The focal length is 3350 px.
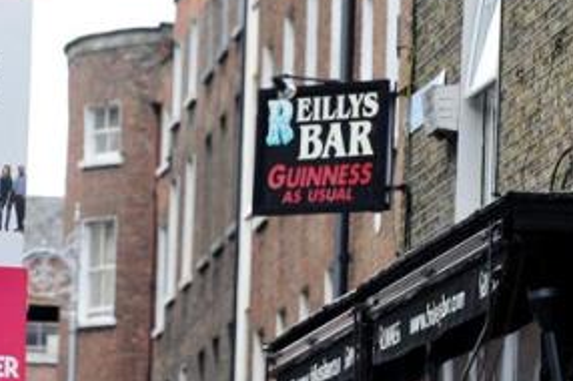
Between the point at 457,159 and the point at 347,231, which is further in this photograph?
the point at 347,231

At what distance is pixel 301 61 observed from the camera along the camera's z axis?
3864 centimetres

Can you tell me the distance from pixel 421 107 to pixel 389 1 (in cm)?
884

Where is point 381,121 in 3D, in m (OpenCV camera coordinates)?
(0.73, -0.53, 25.88)

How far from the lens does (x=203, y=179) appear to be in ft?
162

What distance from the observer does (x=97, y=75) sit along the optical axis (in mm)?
59493

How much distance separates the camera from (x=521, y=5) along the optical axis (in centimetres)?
2120

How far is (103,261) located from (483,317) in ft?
129

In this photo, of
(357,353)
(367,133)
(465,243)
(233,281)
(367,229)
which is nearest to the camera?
(465,243)

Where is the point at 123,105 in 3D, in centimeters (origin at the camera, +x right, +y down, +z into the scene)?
(-286, -149, 5864)

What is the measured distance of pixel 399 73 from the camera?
27.7 metres

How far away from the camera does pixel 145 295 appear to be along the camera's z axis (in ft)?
188

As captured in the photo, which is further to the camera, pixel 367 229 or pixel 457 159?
pixel 367 229

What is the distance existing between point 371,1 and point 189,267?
1699cm

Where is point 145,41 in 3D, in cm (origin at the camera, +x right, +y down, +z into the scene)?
(-248, -262, 5880)

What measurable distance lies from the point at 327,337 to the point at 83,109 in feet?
122

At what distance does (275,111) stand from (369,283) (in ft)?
17.8

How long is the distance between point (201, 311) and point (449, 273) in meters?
29.1

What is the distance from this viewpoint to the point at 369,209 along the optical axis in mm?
26069

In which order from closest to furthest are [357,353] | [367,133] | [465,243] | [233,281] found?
[465,243] → [357,353] → [367,133] → [233,281]

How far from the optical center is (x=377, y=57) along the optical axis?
33.0 metres

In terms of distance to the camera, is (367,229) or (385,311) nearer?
(385,311)

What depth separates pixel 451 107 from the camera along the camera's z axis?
75.5 ft
